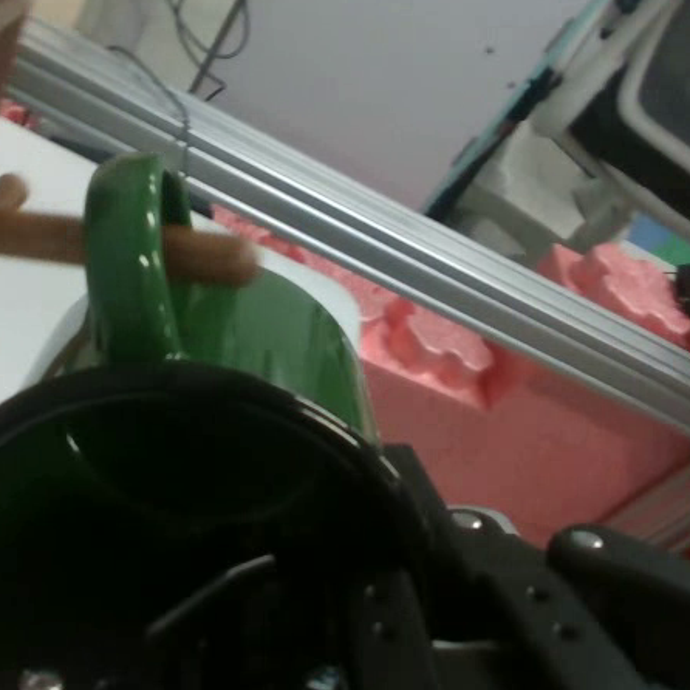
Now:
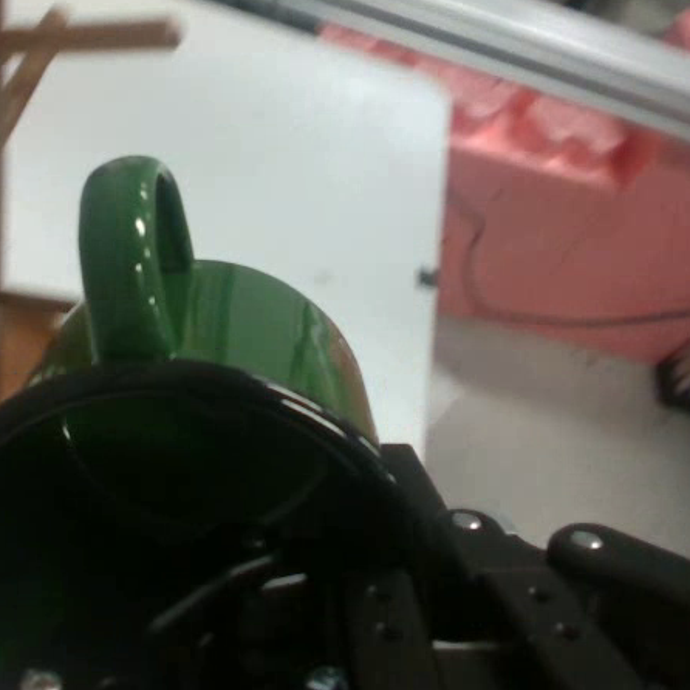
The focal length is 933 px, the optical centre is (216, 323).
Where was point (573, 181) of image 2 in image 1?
[442, 396]
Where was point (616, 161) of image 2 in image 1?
[483, 382]
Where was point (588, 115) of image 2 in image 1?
[460, 334]
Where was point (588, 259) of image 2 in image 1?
[449, 474]
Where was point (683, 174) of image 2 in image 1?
[547, 402]
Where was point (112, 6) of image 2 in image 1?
[12, 164]
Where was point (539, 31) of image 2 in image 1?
[430, 249]
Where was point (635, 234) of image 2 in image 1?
[496, 455]
